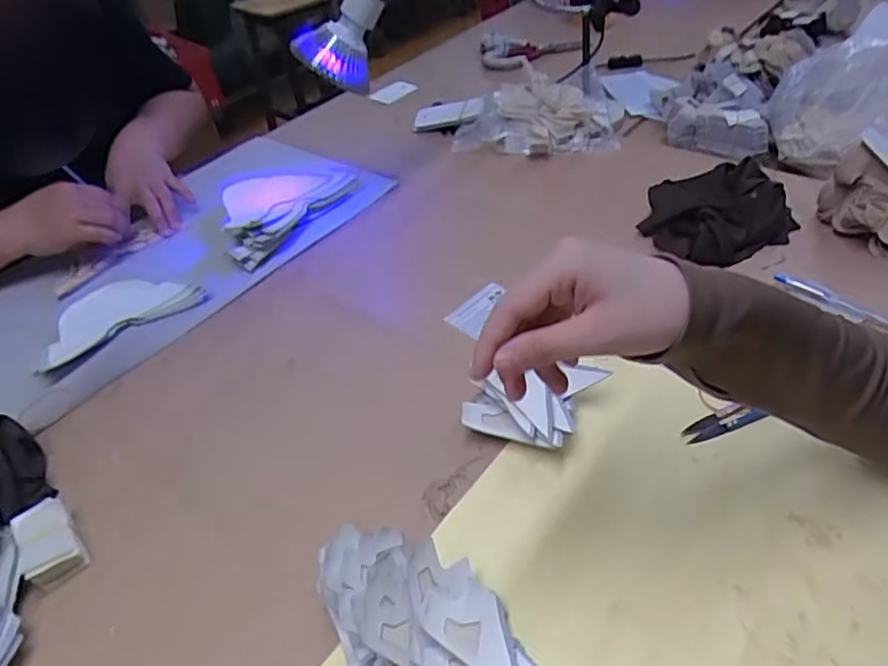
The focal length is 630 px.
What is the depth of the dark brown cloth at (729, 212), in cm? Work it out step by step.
Edges: (643, 236), (778, 182)
True size ~ 16.4 cm
Apparent size = sqrt((778 - 643)**2 + (236 - 182)**2) = 145 px
Depth = focal length * true size / apparent size = 630 * 16.4 / 145 = 71.3 cm
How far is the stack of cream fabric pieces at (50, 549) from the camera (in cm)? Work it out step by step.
Edges: (29, 509), (65, 581)
True size ~ 5.9 cm
Apparent size = sqrt((65 - 29)**2 + (581 - 509)**2) = 80 px
Depth = focal length * true size / apparent size = 630 * 5.9 / 80 = 46.5 cm
